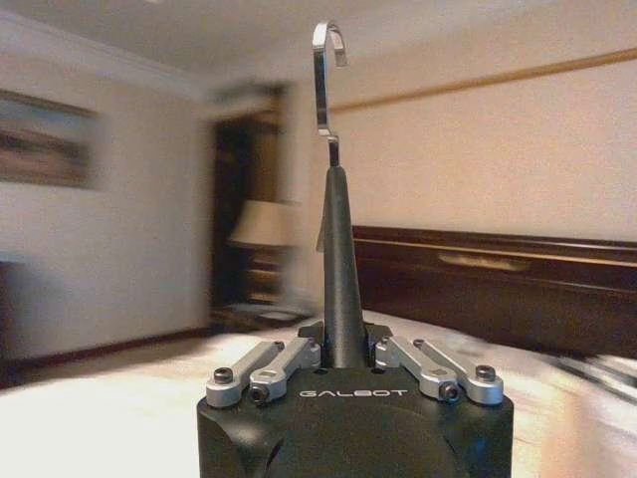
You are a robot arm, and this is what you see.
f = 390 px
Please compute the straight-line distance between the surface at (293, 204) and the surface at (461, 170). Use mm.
1340 millimeters
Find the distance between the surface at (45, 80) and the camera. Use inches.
111.8 inches
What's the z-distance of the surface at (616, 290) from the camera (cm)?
162.4 centimeters
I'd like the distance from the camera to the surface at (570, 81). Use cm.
177.9 centimeters
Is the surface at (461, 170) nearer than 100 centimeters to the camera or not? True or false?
false
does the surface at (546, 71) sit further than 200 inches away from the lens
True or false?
false
